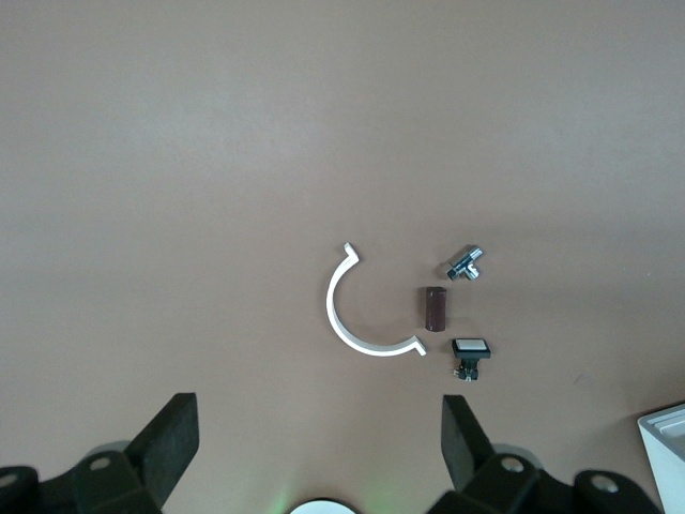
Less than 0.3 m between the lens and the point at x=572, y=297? No.
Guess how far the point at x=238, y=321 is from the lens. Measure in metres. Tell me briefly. Around 0.642 m.
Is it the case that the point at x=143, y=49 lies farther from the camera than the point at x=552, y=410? No.
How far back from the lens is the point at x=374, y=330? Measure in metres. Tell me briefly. 0.633 m from the camera.
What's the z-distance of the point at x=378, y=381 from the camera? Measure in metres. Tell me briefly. Estimated at 0.651 m.
